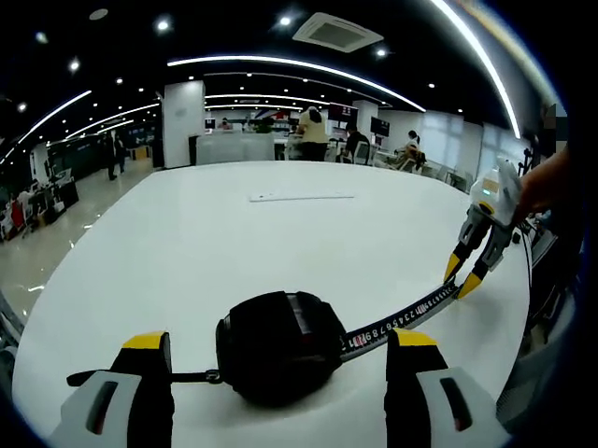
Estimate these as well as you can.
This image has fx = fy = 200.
does the camera sit more than 20cm from the tape measure at [281, 358]
Answer:
nope
What distance separates the point at [376, 280] from the tape measure at [281, 358]? A rough figure will do.
Answer:
around 20cm
Which one is closer to the lens, the point at [368, 255] or the point at [376, 280], in this image?
Answer:
the point at [376, 280]
